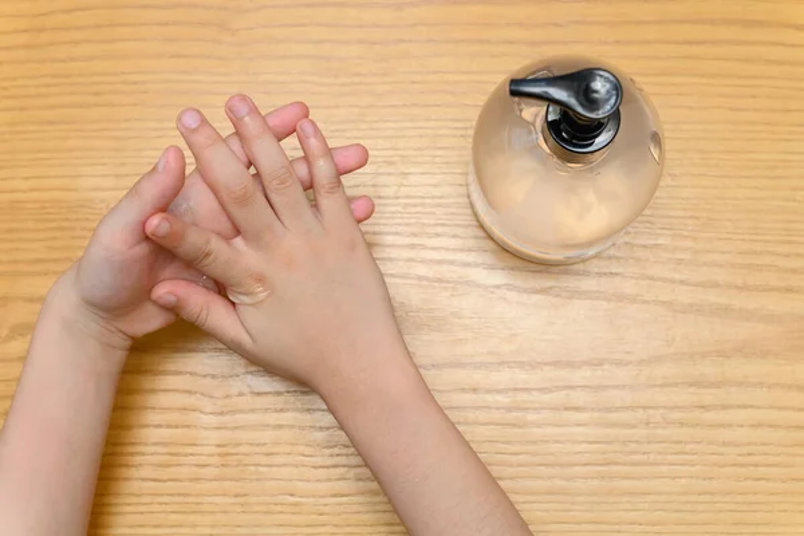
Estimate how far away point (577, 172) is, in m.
0.454
